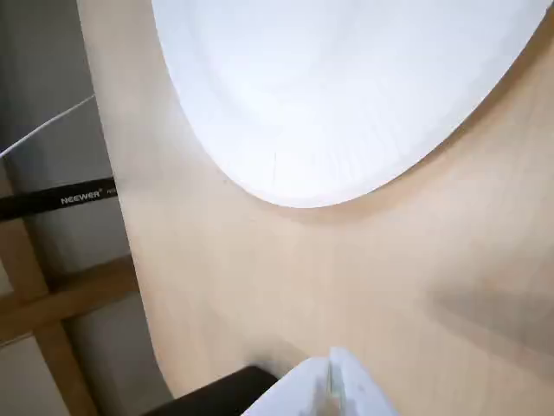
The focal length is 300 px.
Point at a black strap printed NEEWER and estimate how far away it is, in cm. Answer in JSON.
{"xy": [60, 199], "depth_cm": 36.9}
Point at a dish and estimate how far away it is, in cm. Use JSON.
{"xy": [347, 95], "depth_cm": 10.4}
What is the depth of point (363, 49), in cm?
9.7
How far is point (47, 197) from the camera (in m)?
0.36
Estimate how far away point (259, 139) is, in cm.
14.2
